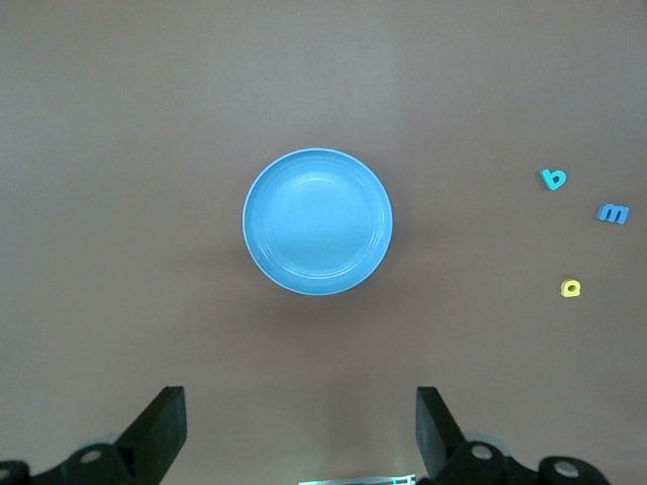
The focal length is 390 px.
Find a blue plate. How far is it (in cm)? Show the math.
Pixel: (317, 217)
Edges: (243, 221), (391, 221)
Apparent size = 391 - 243 = 148 px
True size ≈ 19.6 cm
Depth = focal length * true size / apparent size = 390 * 19.6 / 148 = 51.6 cm
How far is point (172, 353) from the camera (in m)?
0.585
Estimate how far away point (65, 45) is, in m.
0.487
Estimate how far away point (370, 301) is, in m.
0.568
